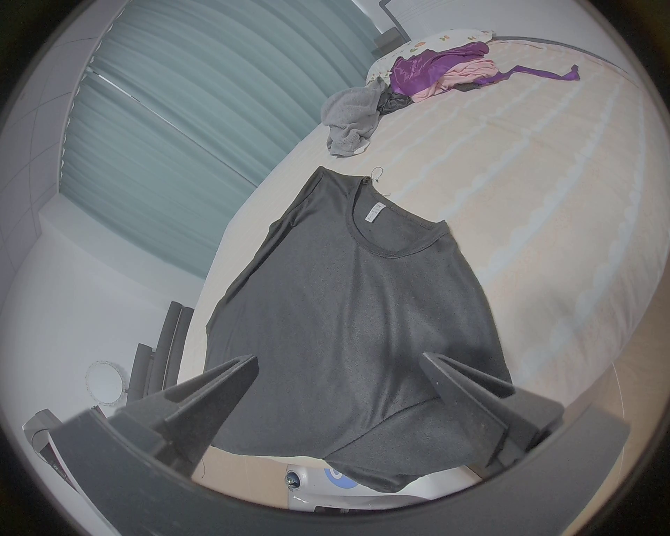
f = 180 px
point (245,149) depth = 127.0 cm.
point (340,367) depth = 16.4 cm.
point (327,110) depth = 39.1 cm.
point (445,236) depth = 15.8 cm.
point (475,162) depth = 16.6 cm.
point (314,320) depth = 21.9 cm.
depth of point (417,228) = 18.3 cm.
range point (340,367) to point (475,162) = 28.1 cm.
